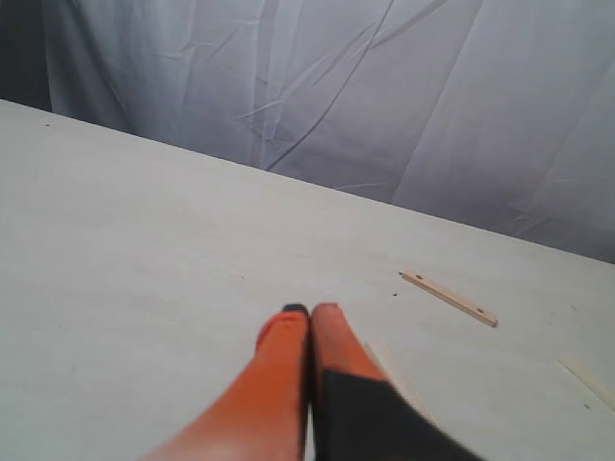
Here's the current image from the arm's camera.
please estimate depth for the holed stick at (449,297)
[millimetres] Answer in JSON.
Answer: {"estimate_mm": 565}
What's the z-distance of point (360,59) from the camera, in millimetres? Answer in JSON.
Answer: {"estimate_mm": 759}
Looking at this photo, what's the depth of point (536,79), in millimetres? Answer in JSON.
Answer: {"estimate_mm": 784}
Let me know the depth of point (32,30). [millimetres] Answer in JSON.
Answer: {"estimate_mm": 835}
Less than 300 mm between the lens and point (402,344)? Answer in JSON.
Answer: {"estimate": false}
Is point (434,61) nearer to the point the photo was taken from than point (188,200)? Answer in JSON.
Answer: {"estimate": false}
